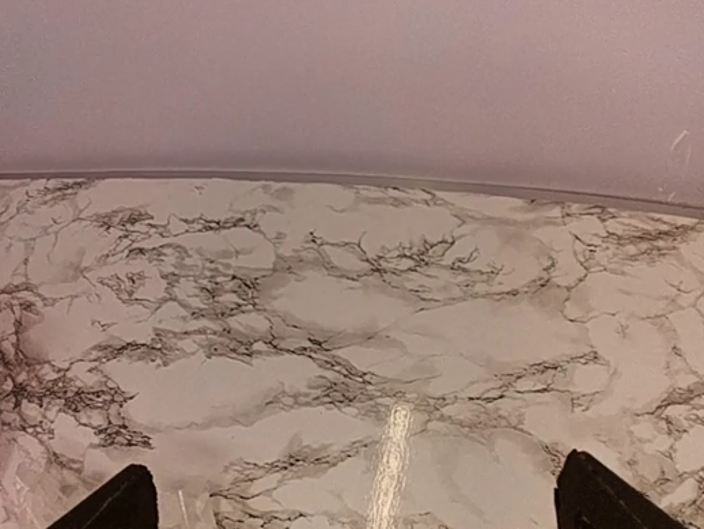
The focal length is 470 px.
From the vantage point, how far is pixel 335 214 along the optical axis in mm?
498

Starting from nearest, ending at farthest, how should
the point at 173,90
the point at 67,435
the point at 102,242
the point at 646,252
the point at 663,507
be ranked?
the point at 663,507
the point at 67,435
the point at 646,252
the point at 173,90
the point at 102,242

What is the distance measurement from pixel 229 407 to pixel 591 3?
0.467 m

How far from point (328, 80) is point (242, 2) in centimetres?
11.7

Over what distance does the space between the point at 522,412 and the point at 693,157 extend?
1.092 ft

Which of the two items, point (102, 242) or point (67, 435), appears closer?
point (67, 435)

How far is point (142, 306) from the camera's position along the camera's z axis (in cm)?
46.1

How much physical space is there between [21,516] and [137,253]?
0.321 m

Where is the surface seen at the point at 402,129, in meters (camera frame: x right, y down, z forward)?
(0.054, -0.142, 0.481)

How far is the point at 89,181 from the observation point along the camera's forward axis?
0.595m

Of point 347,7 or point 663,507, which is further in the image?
point 347,7

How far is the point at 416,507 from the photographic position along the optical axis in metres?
0.325

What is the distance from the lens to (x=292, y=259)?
0.472 meters

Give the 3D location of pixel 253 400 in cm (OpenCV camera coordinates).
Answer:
(-8.6, 11.8, 39.1)

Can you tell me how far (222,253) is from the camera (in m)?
0.488

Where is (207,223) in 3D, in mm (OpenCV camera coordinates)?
(-164, -46, 515)

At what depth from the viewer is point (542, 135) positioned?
444mm

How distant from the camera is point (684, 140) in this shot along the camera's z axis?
394 millimetres

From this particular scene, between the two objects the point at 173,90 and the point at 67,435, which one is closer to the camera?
the point at 67,435

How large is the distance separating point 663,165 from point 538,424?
12.36 inches

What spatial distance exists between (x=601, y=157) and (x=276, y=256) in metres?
0.362

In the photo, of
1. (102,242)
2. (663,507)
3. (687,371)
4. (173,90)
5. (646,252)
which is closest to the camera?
(663,507)

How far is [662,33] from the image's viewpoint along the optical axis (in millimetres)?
314
